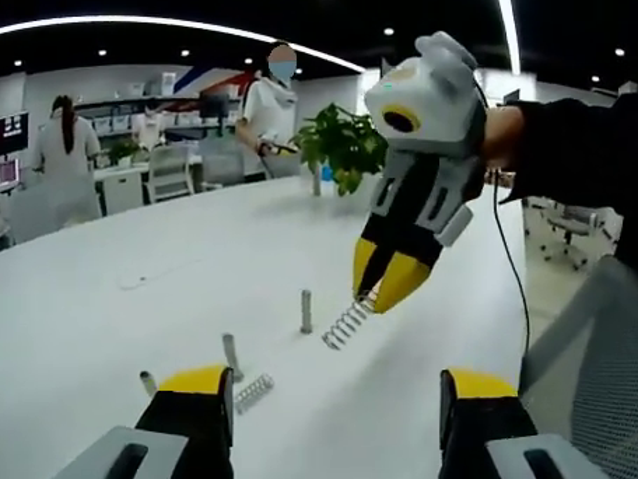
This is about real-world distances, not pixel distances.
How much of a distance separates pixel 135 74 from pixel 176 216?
5280 mm

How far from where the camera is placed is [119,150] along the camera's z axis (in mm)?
2774

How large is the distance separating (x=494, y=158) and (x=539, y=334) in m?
1.858

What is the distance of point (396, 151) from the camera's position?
237 mm

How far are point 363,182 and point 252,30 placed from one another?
4486mm

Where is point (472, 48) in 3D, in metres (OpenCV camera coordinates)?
(2.455, -3.157, 3.649)

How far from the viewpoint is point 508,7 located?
2156 millimetres

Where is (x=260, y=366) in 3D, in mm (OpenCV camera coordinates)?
(-67, 141, 307)

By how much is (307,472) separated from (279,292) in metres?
0.302

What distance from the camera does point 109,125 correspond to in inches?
154.37

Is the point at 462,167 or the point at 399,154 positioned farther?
the point at 399,154

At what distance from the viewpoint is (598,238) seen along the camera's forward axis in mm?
2931

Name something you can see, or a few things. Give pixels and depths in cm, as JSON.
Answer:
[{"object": "potted plant", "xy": [347, 144], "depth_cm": 82.9}]

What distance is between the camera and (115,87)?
3.879m

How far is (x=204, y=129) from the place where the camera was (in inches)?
186.93

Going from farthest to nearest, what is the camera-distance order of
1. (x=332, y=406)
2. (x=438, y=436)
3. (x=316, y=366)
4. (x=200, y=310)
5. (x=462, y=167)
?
(x=200, y=310) → (x=316, y=366) → (x=332, y=406) → (x=438, y=436) → (x=462, y=167)

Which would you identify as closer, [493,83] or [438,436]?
[438,436]

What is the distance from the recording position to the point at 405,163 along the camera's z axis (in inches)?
8.93
